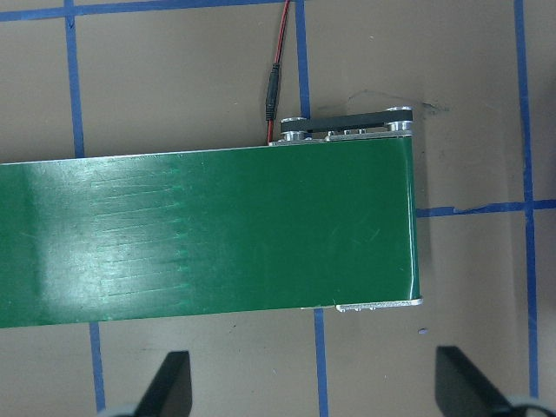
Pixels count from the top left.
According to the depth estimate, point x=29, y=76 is 0.42 m from the camera.
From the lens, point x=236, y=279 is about 0.37 m away.
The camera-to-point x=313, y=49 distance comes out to 0.43 m.
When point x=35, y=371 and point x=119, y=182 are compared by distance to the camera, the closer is point x=119, y=182.
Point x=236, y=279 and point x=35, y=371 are 0.26 m apart.
